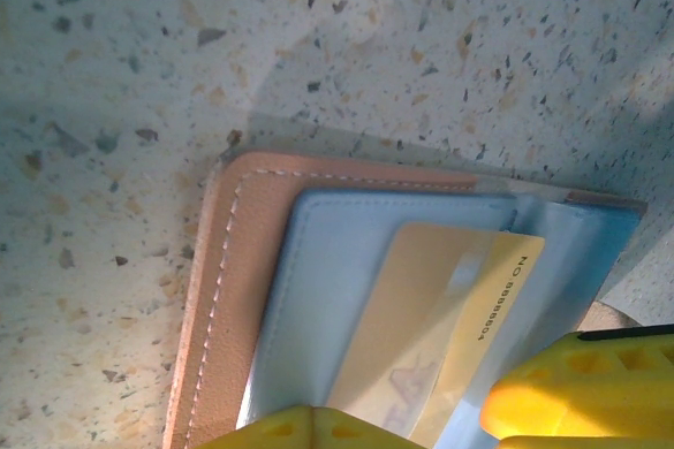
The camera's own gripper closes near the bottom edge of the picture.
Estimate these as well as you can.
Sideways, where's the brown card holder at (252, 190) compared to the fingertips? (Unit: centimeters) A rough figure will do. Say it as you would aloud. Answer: Left: one centimetre.
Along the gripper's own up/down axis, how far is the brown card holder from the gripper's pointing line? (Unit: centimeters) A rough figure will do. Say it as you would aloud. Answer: Up: five centimetres.
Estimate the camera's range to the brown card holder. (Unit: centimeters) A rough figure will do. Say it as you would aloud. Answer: Seven centimetres.
